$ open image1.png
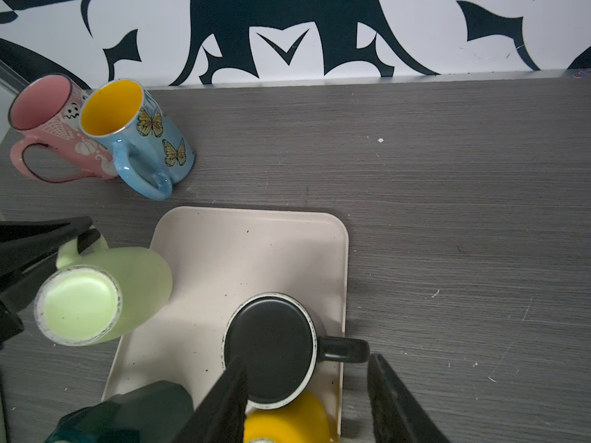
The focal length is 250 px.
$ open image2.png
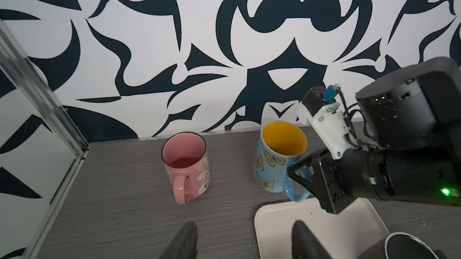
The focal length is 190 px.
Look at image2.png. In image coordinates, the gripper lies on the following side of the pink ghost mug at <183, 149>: right.
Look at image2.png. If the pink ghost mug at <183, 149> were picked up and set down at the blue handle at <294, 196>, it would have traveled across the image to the right.
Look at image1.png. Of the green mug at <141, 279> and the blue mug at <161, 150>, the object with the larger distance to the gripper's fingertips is the blue mug.
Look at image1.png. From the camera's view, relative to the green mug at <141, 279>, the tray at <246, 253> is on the right.
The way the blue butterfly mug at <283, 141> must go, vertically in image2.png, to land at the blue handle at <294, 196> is down.
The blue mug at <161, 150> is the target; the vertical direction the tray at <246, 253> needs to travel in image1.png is up.
